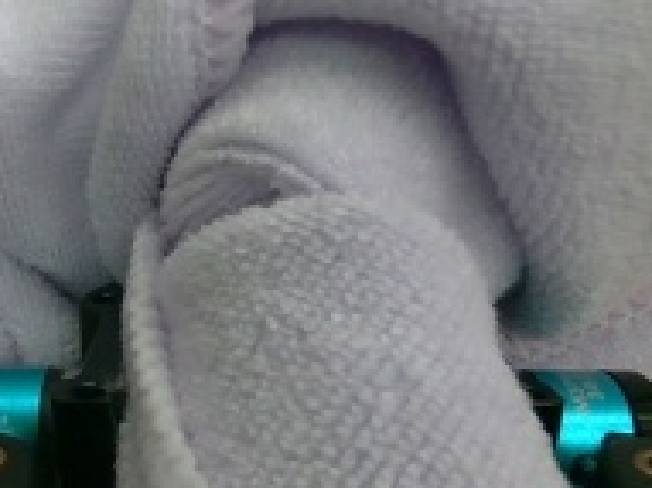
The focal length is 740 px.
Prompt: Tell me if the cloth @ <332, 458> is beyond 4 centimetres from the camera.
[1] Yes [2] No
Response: [1] Yes

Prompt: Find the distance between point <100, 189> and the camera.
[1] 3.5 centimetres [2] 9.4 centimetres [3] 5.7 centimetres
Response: [2] 9.4 centimetres

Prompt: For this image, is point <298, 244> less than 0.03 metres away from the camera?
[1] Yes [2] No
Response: [2] No

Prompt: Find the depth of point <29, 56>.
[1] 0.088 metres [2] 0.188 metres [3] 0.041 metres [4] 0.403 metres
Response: [1] 0.088 metres

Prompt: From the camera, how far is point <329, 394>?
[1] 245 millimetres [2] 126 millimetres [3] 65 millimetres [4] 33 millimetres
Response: [3] 65 millimetres

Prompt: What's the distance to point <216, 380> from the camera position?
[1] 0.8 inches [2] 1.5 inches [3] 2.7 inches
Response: [3] 2.7 inches

